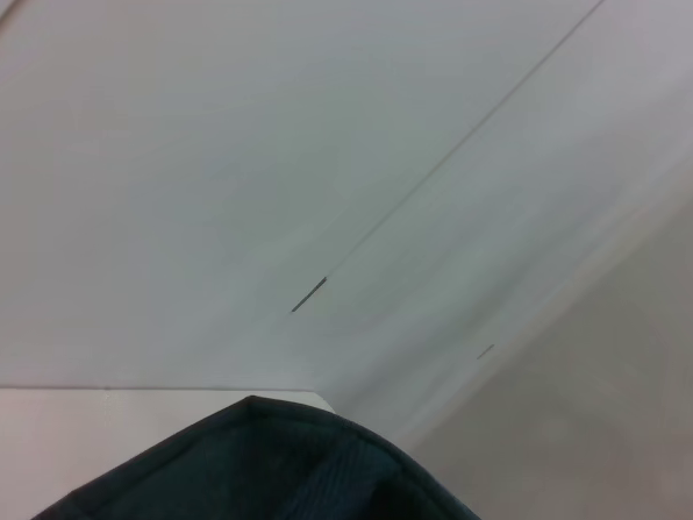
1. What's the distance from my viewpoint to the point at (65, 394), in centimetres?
~47.2 centimetres
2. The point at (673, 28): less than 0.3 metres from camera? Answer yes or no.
no
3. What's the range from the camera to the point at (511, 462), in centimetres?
~158.1 centimetres
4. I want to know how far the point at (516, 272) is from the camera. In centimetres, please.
~101.6 centimetres
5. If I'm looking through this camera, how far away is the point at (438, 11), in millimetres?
~424 millimetres
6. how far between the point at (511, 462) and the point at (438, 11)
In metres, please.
~1.339 metres
